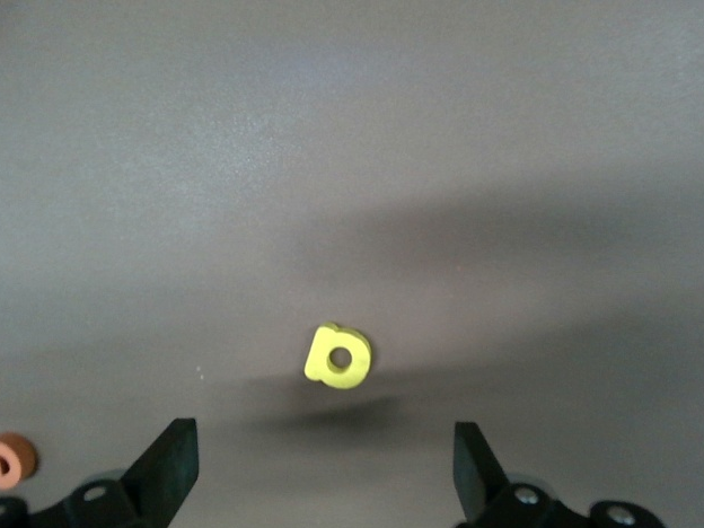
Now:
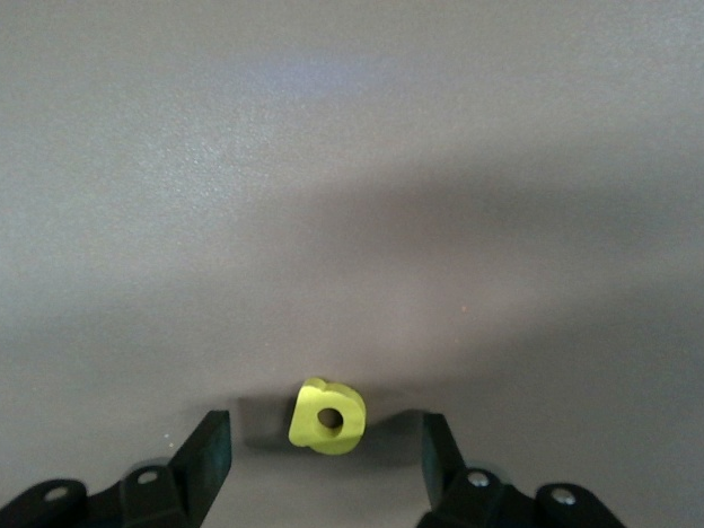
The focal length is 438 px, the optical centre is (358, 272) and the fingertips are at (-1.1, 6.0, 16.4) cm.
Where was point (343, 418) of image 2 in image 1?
[352, 357]
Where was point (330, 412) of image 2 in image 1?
[340, 350]
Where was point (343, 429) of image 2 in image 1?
[351, 366]
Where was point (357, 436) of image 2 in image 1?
[363, 372]
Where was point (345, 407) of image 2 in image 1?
[354, 347]
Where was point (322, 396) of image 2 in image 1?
[334, 336]
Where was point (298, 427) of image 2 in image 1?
[313, 363]
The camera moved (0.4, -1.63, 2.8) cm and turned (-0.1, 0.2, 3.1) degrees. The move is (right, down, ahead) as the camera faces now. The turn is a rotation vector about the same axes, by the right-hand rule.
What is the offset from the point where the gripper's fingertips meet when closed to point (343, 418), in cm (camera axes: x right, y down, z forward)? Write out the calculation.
Match in image 1: (352, 357)
Lens distortion: small
Corrected for the turn = (352, 357) rotated by (0.1, -0.2, -3.1) degrees = (355, 356)
Shift in y = 356 - 418 = -62 px
Pixels from centre = 356 - 272 = 84 px
Depth = (focal length * move down - pixels from centre * move ahead) / shift = (438 * (-1.63) - 84 * 2.8) / (-62) = (-713.94 - 235.2) / (-62) = -949.14 / (-62) = 15.3 cm
Right of the camera = (x - centre x) * depth / focal length = (343 - 358) * 15.3 / 438 = -0.5 cm
Down from the camera = (y - centre y) * depth / focal length = (418 - 272) * 15.3 / 438 = 5.1 cm
Offset = (right, down, depth) - fingertips = (-0.5, 5.1, 15.3) - (-1.1, 6.0, 16.4) = (0.6, -0.9, -1.1) cm
Between the fingers? yes
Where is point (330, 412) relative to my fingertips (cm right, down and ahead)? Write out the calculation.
Match in image 1: (340, 350)
Lens distortion: small
Corrected for the turn = (340, 350) rotated by (0.1, -0.2, -3.1) degrees = (343, 350)
Shift in y = 350 - 412 = -62 px
Pixels from centre = 350 - 272 = 78 px
Depth = (focal length * move down - pixels from centre * move ahead) / shift = (438 * (-1.63) - 78 * 2.8) / (-62) = (-713.94 - 218.4) / (-62) = -932.34 / (-62) = 15.0 cm
Right of the camera = (x - centre x) * depth / focal length = (330 - 358) * 15.0 / 438 = -1.0 cm
Down from the camera = (y - centre y) * depth / focal length = (412 - 272) * 15.0 / 438 = 4.8 cm
Offset = (right, down, depth) - fingertips = (-1.0, 4.8, 15.0) - (-1.1, 6.0, 16.4) = (0.1, -1.2, -1.4) cm
Between the fingers? maybe
